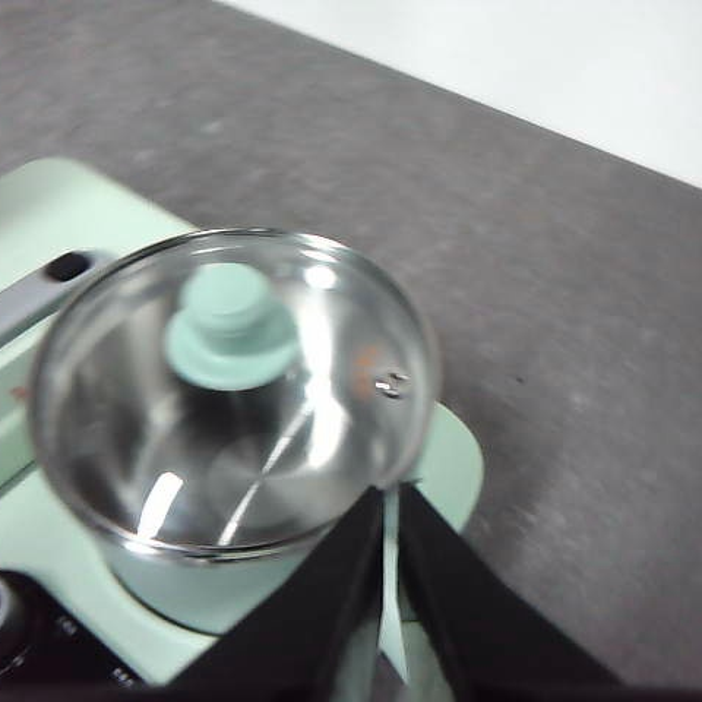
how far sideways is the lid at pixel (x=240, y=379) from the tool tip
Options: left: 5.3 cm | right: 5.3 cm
left: 5.3 cm
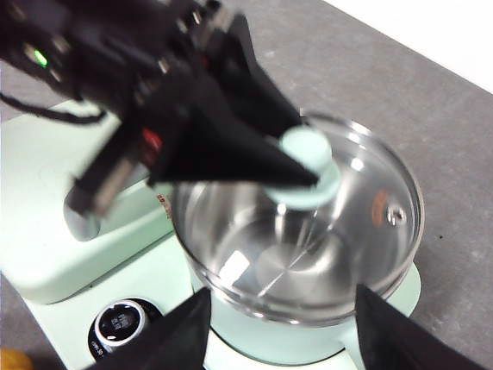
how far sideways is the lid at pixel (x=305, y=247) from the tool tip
Right: 1.6 cm.
